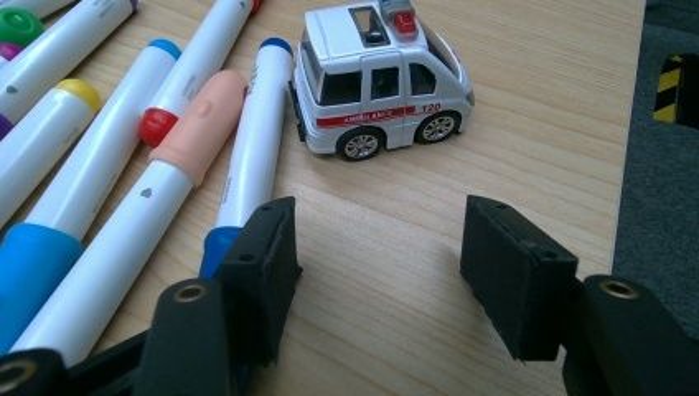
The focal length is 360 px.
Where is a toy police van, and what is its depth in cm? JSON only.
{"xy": [381, 88], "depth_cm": 11.0}
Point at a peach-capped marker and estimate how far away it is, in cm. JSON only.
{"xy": [73, 317], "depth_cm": 9.0}
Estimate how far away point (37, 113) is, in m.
0.124
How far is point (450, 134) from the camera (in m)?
0.132
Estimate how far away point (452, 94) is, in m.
0.116
